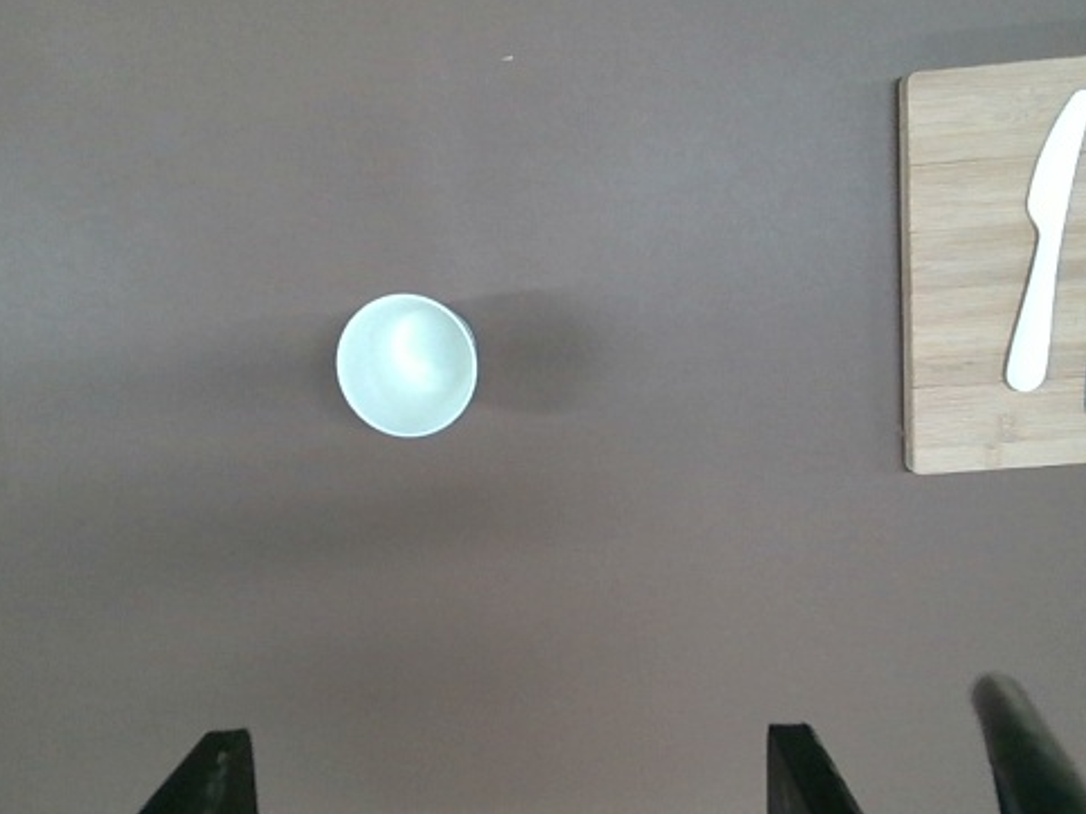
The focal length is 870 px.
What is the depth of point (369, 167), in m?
0.529
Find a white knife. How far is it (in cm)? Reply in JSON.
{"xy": [1046, 241], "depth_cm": 50.9}
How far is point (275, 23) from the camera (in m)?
0.515
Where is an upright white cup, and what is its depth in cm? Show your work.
Pixel: (408, 365)
Endpoints: (406, 295), (406, 437)
Size in the image = 437 − 295 = 142 px
Physical size ≈ 8.2 cm
Distance from the camera = focal length × physical size / size in the image = 870 × 8.2 / 142 = 50.2 cm
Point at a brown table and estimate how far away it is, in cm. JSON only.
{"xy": [563, 621], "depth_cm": 57.8}
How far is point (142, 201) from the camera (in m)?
0.537
